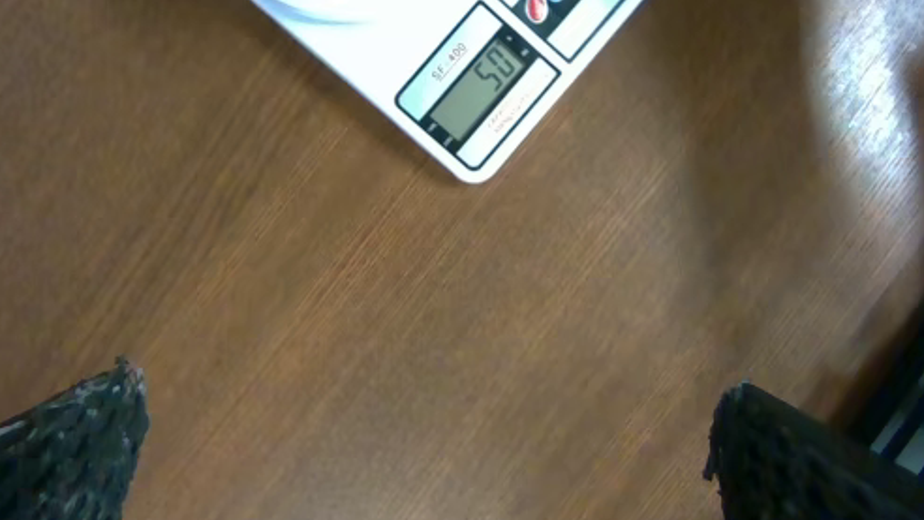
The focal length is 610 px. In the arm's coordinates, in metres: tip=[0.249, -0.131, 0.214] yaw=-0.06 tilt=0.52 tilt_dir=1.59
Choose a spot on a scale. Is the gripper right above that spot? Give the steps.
Scale: at (461, 14)
Spot straight below the gripper: (454, 289)
Error right in the image ≈ 0.002 m
Error up in the image ≈ 0.138 m
Image right, in the arm's axes = (cos(yaw), sin(yaw)) = (cos(-0.06), sin(-0.06)) = (0.998, -0.060)
Image up, in the arm's axes = (-sin(yaw), cos(yaw)) = (0.060, 0.998)
Move = error right × image right + error up × image up = 0.002 × (0.998, -0.060) + 0.138 × (0.060, 0.998) = (0.010, 0.138) m
New position = tip + move = (0.249, -0.131) + (0.010, 0.138) = (0.259, 0.007) m
Distance to move = √(0.010² + 0.138²) = 0.138 m
Lined up (within 0.02 m)? 0.138 ≥ 0.02, so no
